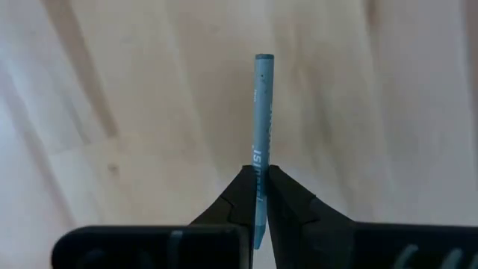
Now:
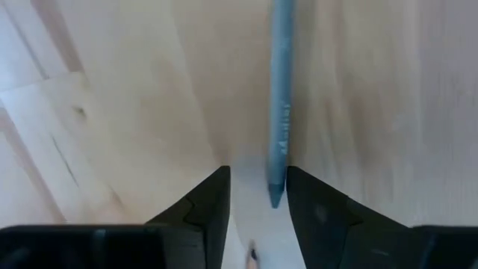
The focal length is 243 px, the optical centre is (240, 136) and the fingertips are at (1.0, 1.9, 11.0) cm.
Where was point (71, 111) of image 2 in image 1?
[106, 169]
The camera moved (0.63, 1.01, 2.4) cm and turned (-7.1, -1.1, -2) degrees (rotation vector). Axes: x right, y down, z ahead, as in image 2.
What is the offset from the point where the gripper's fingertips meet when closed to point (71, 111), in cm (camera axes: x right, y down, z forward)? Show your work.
Match in image 1: (106, 169)
Lens distortion: small
Without the rotation = (106, 169) rotated by (7.1, 1.1, 2) degrees = (113, 134)
Disparity in x = 113 − 71 = 42 px
Pixels from centre = 113 − 240 = -127 px
Depth = (focal length × move right − pixels from centre × move ahead) ÷ disparity = (243 × 0.63 − (-127) × 2.4) ÷ 42 = (153.09 − (-304.8)) ÷ 42 = 457.89 ÷ 42 = 10.9 cm
Right of the camera = (x − centre x) × depth ÷ focal length = (71 − 240) × 10.9 ÷ 243 = -7.6 cm
Down from the camera = (y − centre y) × depth ÷ focal length = (111 − 136) × 10.9 ÷ 243 = -1.1 cm
From the fingertips = (right, down, depth) − fingertips = (-7.6, -1.1, 10.9) − (1.0, 1.9, 11.0) = (-8.6, -3.0, -0.1) cm
Between the fingers? no
